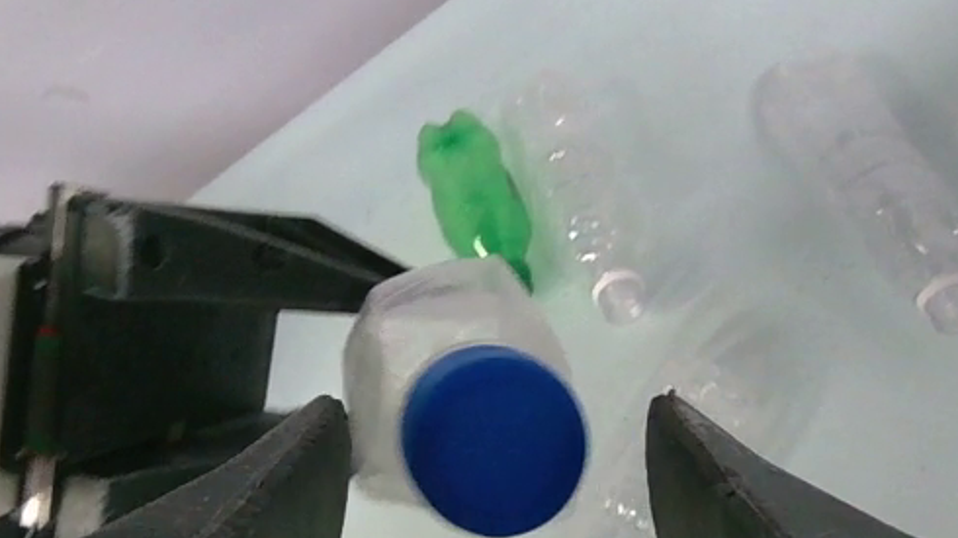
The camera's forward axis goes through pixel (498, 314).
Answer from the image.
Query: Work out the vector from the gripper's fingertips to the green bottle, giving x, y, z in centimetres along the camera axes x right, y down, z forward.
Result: (-1.0, -8.4, 40.7)
